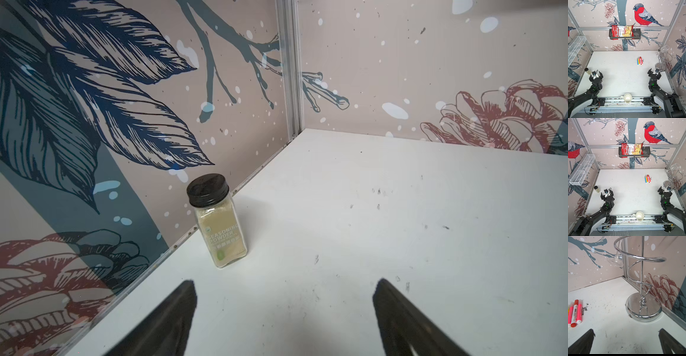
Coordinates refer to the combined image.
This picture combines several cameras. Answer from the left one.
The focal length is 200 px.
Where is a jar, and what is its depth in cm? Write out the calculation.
Pixel: (221, 228)
Edges: (202, 175), (234, 261)
Apparent size = √((234 − 202)² + (261 − 175)²) = 92 px
Physical size ≈ 10.9 cm
Depth = focal length × physical size ÷ apparent size = 200 × 10.9 ÷ 92 = 23.7 cm
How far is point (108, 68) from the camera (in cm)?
24.2
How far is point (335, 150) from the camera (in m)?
0.466
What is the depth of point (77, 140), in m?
0.229
